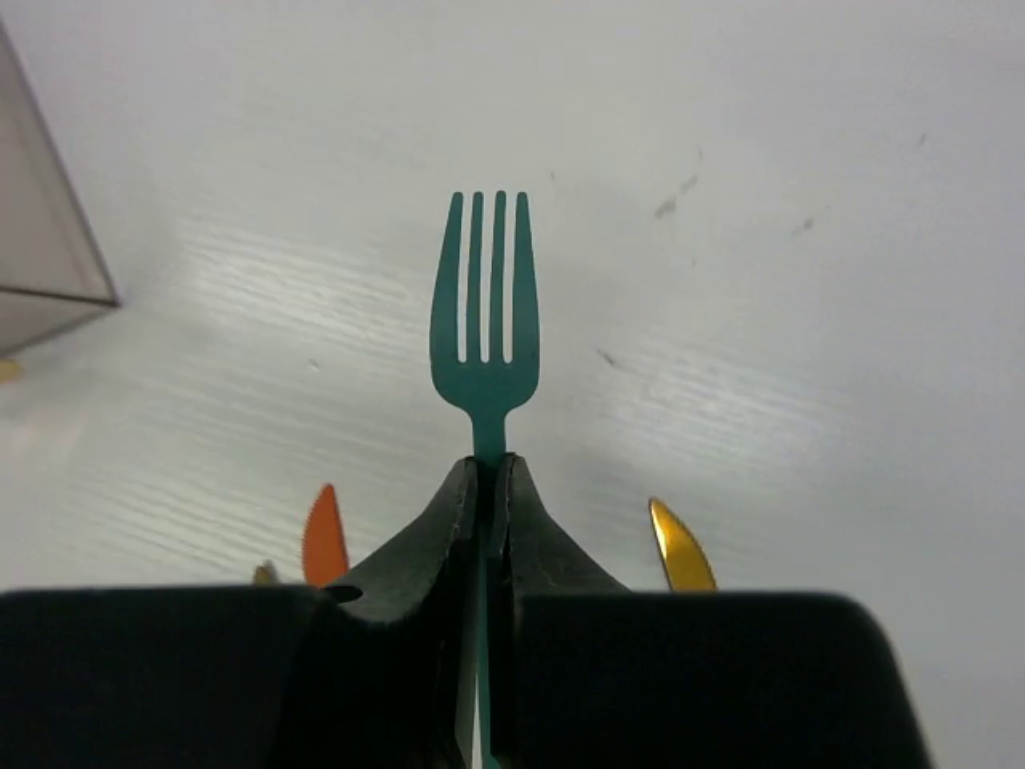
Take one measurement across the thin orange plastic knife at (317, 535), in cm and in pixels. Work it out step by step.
Physical size ~ 1.4 cm
Endpoints: (302, 538), (344, 532)
Apparent size = sqrt((344 - 302)**2 + (538 - 532)**2) = 42 px
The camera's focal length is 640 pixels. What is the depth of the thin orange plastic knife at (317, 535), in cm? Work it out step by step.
Depth = focal length * physical size / apparent size = 640 * 1.4 / 42 = 21.3 cm
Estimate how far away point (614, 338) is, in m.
0.21
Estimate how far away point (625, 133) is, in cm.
21.1
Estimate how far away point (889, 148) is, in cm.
21.2
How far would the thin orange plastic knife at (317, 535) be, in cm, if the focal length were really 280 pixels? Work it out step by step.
Depth = focal length * physical size / apparent size = 280 * 1.4 / 42 = 9.3 cm
